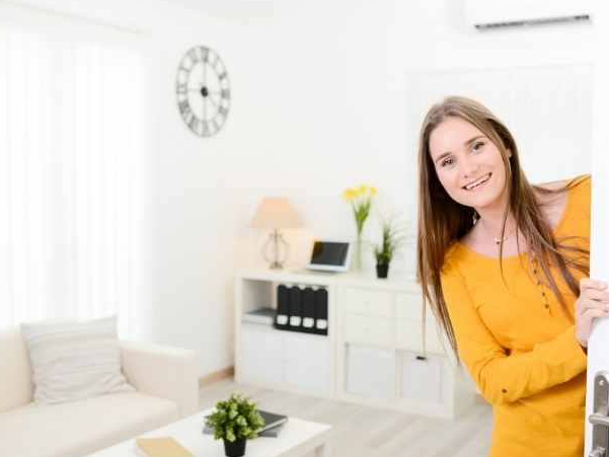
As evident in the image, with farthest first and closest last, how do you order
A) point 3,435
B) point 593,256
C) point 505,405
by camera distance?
1. point 3,435
2. point 505,405
3. point 593,256

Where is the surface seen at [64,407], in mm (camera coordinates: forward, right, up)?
(3443, -1065, -795)

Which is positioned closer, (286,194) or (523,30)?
(523,30)

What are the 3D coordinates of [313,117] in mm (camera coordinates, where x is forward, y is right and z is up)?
(5431, 64, 782)

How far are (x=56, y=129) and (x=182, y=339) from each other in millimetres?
1634

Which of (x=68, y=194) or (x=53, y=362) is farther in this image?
(x=68, y=194)

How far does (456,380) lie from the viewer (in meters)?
4.45

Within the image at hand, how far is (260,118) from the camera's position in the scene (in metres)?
5.64

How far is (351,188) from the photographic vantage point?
524 centimetres

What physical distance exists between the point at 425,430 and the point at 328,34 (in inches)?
106

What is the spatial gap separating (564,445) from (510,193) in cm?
52

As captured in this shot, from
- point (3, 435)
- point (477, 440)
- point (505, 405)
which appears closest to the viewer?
point (505, 405)

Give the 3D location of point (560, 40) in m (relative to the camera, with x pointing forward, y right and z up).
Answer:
(4.41, 1.47, 1.08)

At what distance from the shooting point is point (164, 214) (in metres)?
4.88

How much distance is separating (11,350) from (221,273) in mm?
1990

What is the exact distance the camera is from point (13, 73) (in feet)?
12.8

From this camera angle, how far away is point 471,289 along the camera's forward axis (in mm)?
1667

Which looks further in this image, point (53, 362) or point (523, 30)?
point (523, 30)

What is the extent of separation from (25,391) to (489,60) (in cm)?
317

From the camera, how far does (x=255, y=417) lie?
2792 millimetres

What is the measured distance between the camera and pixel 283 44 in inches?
217

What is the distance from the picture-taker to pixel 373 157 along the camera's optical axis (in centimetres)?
515

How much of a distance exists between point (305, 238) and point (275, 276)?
50cm
